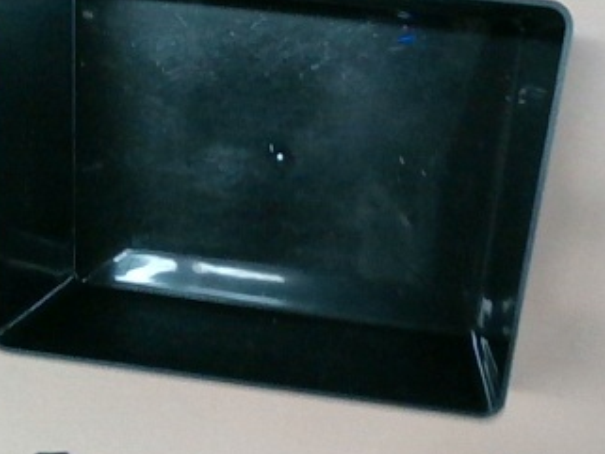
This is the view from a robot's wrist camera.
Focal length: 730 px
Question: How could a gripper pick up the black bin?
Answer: It could pinch one of the bin's side walls at the rim and lift slowly, keeping the bin level.

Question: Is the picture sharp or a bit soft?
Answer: The picture is a bit soft and grainy, with little fine detail.

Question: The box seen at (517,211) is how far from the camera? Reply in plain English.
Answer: The distance between the lens and the box seen at (517,211) is 44.6 cm.

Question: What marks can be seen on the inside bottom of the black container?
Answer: There are light scratches and scuffs, along with a small bright white spot near the middle.

